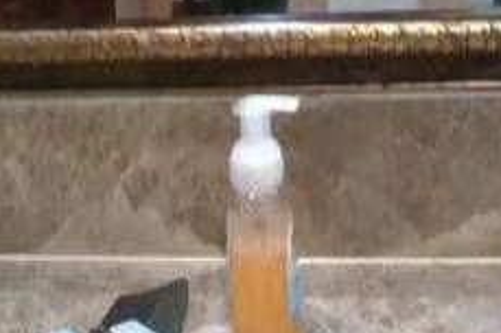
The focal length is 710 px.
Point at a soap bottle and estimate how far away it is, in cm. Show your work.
Location: (257, 222)
Endpoints: (228, 235), (289, 235)
Size in pixels = 289 - 228 = 61 px
True size ≈ 4.5 cm
Distance from the camera = focal length · true size / size in pixels = 710 · 4.5 / 61 = 52.4 cm
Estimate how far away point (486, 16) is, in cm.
59.1
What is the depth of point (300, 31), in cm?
60.1
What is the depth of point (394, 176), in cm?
61.6
